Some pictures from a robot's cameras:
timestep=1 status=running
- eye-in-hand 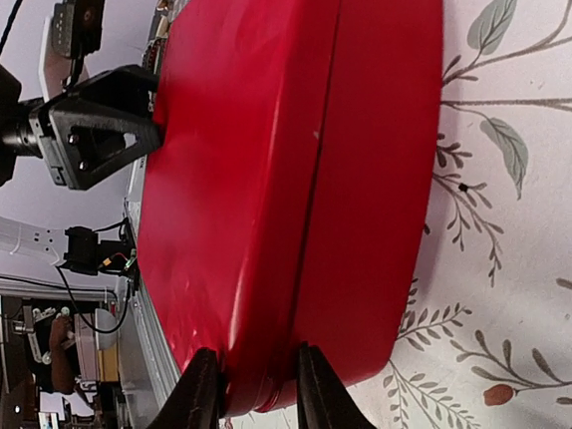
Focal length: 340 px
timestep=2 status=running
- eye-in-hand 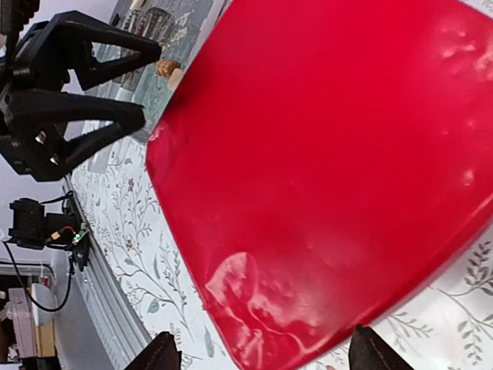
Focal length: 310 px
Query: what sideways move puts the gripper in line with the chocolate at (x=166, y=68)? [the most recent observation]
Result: Looks like 0.104 m to the left.
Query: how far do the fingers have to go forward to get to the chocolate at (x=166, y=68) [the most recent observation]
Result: Around 0.276 m forward.
